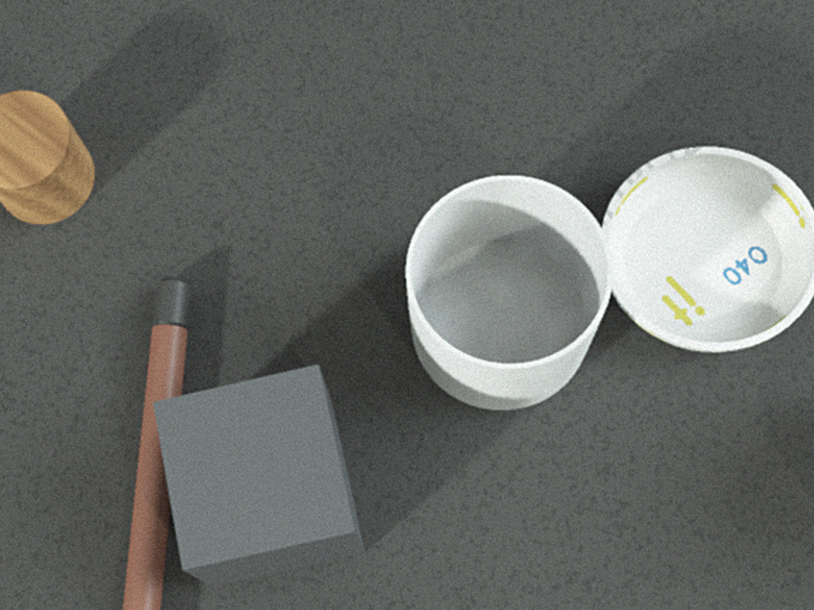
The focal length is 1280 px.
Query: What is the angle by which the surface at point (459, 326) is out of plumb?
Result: approx. 90 degrees
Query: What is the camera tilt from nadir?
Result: approx. 18 degrees
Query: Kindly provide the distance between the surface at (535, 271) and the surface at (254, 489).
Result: approx. 4 inches
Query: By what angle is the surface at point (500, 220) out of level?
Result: approx. 89 degrees
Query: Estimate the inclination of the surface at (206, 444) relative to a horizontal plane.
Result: approx. 0 degrees
